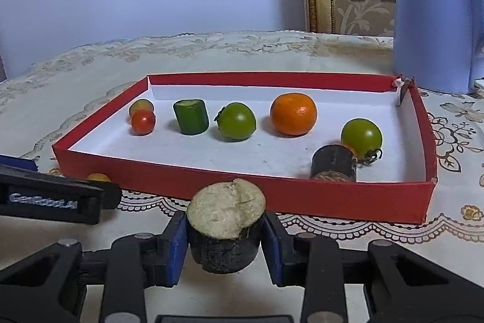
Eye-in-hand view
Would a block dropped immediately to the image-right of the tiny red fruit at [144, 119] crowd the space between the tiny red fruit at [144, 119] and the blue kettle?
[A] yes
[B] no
A
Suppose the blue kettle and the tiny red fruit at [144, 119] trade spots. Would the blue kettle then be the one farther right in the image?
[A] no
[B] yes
A
